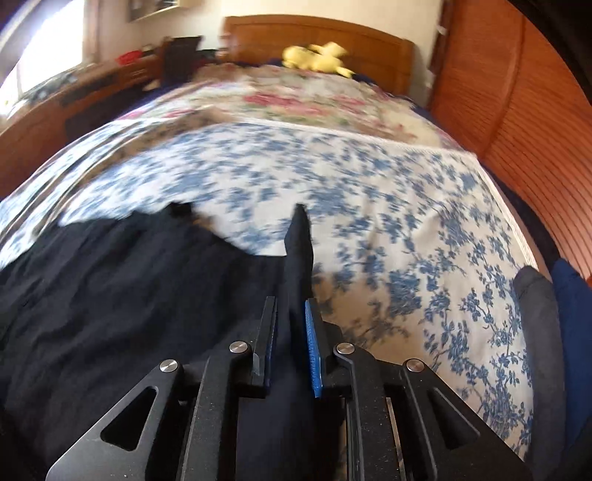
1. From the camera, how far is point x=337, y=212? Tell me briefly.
From where the picture was taken, point x=337, y=212 is about 319 mm away.
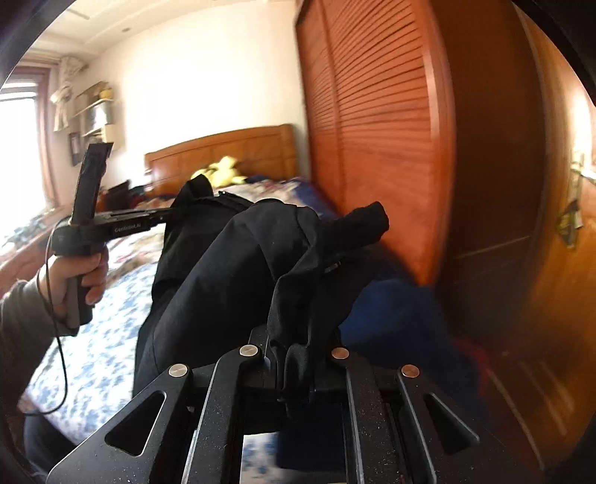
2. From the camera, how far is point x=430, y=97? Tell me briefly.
From where the picture was taken, point x=430, y=97 is about 323 mm away.
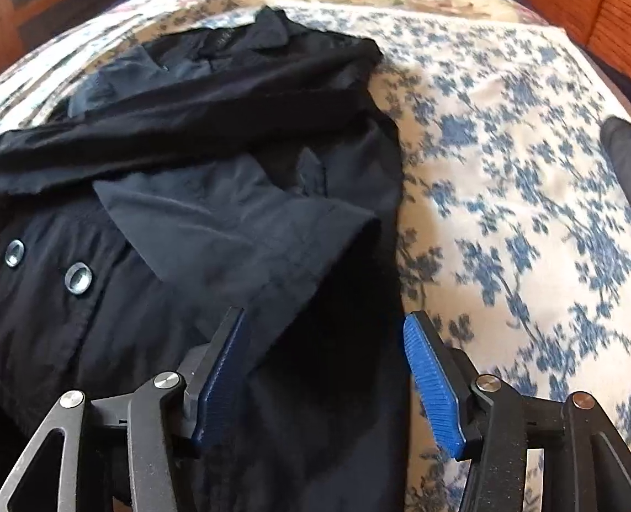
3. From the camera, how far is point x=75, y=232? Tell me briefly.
From where the picture was taken, point x=75, y=232 is about 223 mm away.
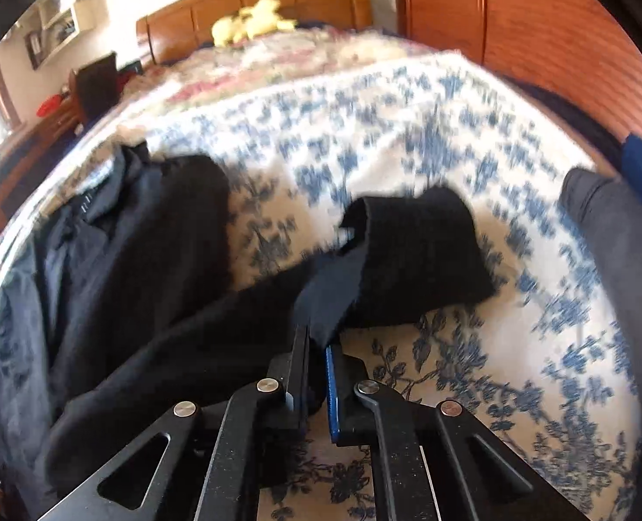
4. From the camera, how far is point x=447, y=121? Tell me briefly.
From where the picture was taken, point x=447, y=121 is about 276 mm away.
